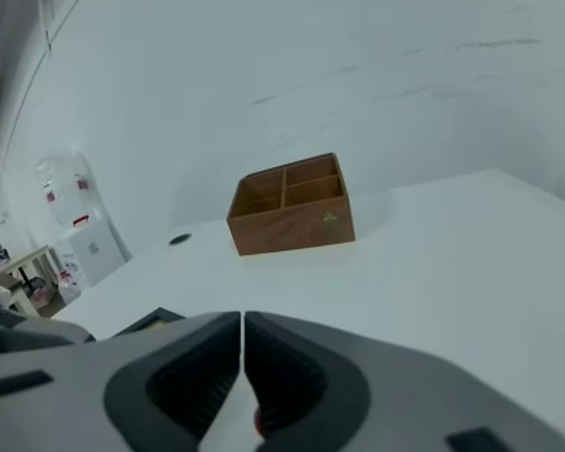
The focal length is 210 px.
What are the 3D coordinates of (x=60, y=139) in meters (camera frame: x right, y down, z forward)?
(-1.522, -0.588, 0.918)

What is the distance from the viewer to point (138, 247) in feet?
3.546

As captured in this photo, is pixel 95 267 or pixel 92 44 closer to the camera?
pixel 92 44

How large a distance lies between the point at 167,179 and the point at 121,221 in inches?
20.73

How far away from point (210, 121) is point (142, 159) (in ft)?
1.372

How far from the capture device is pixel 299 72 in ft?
1.820

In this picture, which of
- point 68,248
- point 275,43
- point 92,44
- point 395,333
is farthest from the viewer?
point 68,248

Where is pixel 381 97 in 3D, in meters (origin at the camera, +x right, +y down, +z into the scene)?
(0.296, -0.355, 0.538)

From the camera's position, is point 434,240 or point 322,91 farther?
point 322,91

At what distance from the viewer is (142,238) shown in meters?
1.037

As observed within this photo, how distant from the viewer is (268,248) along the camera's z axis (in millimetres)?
353

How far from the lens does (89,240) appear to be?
954 mm

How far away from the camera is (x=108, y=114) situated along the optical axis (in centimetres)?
75.3

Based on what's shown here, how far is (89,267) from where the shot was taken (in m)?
0.942

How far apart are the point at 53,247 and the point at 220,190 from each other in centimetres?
205.1

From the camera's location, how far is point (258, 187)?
42.0 centimetres

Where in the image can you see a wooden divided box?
(293, 204)

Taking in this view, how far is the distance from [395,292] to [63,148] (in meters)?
1.873
